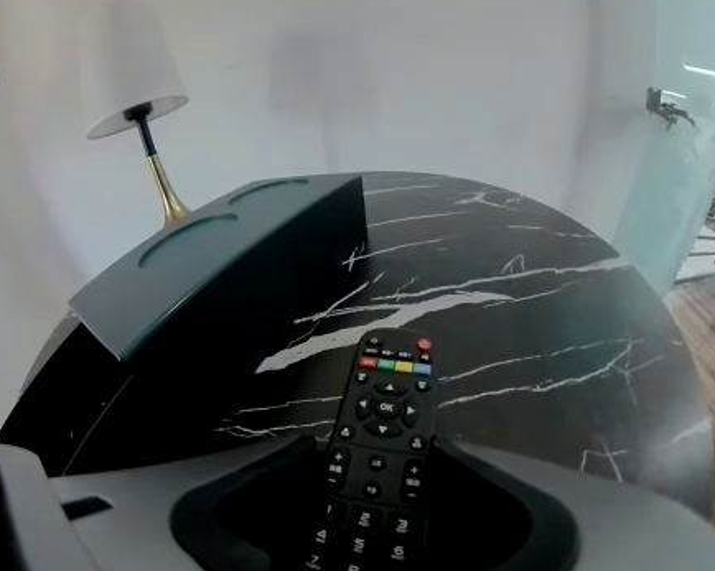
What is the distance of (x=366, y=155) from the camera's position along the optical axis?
22.55 inches

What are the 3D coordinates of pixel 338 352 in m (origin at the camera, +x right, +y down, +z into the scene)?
(-0.012, 0.042, 0.152)

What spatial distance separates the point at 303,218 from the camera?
6.80 inches

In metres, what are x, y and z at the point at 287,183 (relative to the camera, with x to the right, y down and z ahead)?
(-0.075, -0.110, 0.259)

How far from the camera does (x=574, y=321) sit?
0.14 meters

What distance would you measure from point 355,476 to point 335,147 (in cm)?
62.9

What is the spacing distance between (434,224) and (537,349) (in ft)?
0.65

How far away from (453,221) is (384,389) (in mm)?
256

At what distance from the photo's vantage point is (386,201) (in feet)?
1.23

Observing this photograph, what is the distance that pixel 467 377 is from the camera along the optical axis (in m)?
0.12

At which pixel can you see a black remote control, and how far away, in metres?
(378,463), 0.083 metres

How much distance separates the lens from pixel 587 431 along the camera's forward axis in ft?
0.27

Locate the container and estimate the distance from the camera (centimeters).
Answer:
(221, 272), 11.8 centimeters

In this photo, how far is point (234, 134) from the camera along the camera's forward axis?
52.1cm

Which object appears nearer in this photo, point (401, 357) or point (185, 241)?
point (401, 357)

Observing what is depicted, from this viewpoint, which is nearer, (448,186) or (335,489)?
(335,489)

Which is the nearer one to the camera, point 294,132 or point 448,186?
point 448,186

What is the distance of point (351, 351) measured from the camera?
15.2 cm

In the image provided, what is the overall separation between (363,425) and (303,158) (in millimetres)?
616
